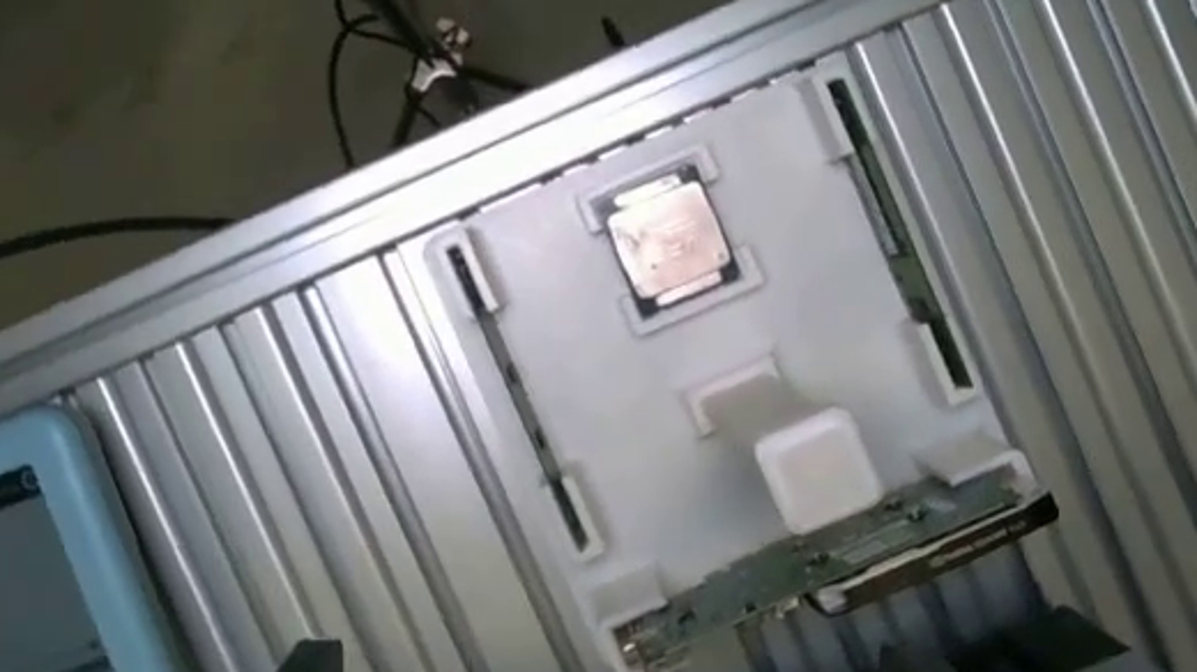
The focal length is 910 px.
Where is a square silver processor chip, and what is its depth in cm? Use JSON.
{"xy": [673, 252], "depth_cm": 37.5}
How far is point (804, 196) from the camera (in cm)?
38.5
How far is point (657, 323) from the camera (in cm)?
38.0
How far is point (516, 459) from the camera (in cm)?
39.7
